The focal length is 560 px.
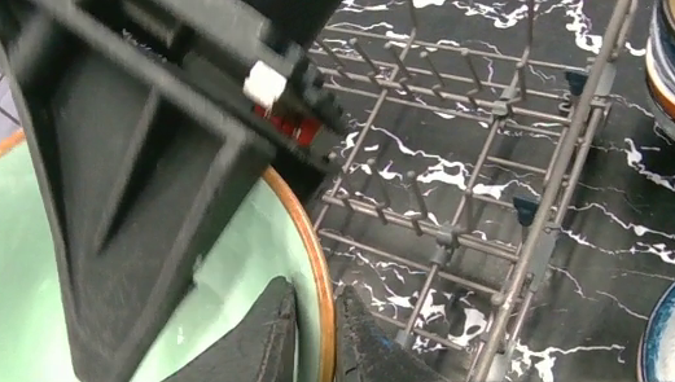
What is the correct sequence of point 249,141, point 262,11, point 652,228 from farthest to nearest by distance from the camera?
point 652,228, point 262,11, point 249,141

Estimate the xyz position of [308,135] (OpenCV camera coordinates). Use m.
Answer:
(-0.008, -0.015, 0.156)

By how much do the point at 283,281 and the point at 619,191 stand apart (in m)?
0.322

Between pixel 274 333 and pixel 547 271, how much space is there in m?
0.309

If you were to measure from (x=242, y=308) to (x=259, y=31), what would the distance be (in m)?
0.077

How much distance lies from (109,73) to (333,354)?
0.289 feet

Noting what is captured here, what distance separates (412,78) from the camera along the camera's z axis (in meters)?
0.479

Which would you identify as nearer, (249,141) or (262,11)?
(249,141)

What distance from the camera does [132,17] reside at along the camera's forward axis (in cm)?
13.9

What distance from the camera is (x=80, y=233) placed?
14.2cm

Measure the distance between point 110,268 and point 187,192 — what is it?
0.029 meters

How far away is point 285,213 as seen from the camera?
0.138m

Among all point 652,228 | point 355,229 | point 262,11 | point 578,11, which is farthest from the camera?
point 578,11

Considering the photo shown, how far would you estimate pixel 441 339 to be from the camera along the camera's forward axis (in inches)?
14.23

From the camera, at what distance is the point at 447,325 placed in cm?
36.9

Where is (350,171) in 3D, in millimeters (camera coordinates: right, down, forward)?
(10, -15, 450)

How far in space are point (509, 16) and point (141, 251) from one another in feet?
1.408

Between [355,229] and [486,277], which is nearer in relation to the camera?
[486,277]

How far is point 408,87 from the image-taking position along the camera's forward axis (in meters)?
0.468

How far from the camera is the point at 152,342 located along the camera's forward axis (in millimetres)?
140

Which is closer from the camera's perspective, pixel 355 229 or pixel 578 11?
pixel 355 229

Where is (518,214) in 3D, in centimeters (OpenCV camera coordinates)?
(12.3, 1.6, 38.2)

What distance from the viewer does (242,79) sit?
0.141 metres
